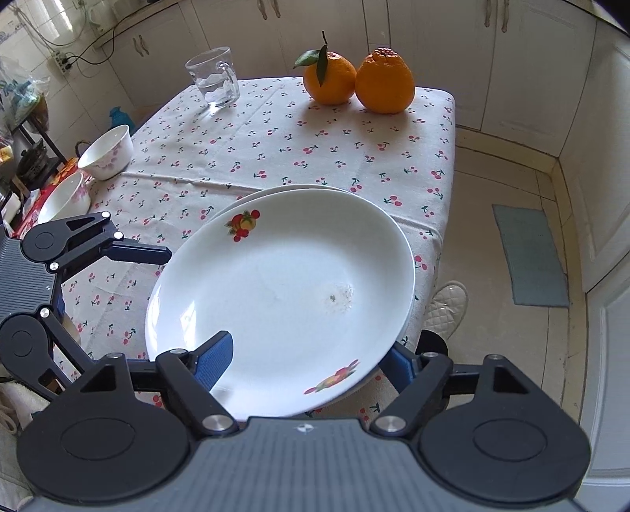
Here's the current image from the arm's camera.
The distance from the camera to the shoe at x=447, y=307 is 60.0 cm.
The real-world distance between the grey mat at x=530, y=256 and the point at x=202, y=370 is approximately 99.5 cm.
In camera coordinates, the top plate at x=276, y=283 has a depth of 18.8 cm.
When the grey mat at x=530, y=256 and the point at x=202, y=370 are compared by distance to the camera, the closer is the point at x=202, y=370.
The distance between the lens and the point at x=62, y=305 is 15.3 cm.
